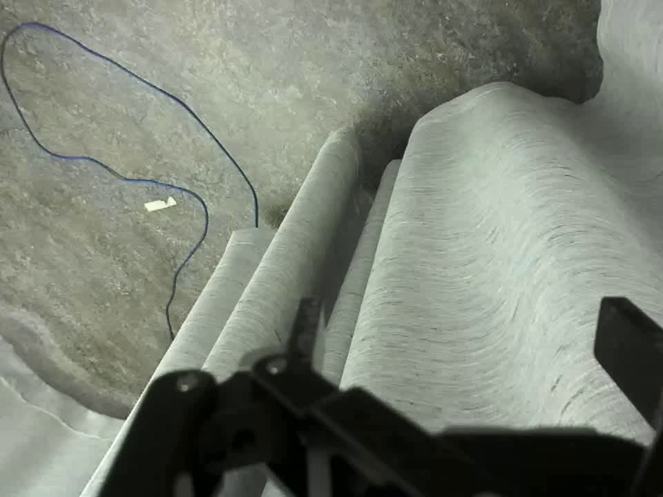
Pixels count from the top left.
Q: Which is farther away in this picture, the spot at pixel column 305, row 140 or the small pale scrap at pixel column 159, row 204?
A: the small pale scrap at pixel column 159, row 204
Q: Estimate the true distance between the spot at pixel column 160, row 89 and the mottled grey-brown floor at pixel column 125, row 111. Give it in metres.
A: 0.16 m
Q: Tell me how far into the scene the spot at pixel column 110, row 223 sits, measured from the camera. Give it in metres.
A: 1.80 m
